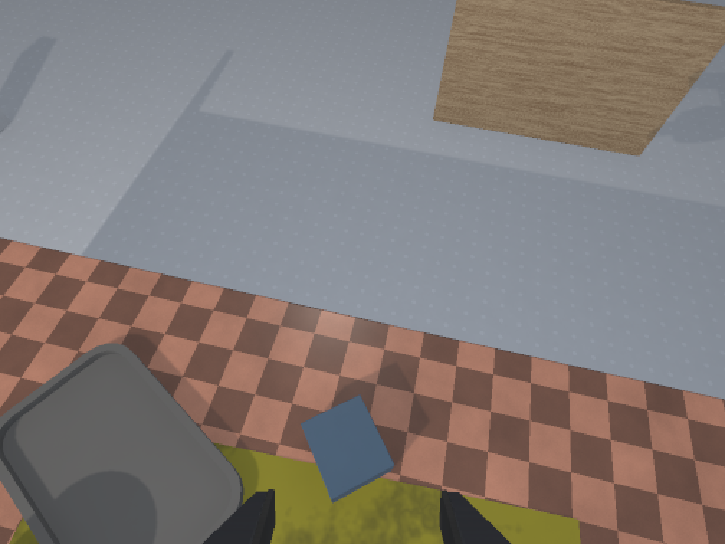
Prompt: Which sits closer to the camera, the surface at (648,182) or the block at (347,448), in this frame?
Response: block at (347,448)

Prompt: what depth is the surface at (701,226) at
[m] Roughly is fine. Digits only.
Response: 1.6

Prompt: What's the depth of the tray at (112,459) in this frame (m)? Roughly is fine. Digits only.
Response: 0.3

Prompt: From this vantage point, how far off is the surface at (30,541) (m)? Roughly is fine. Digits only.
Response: 0.3

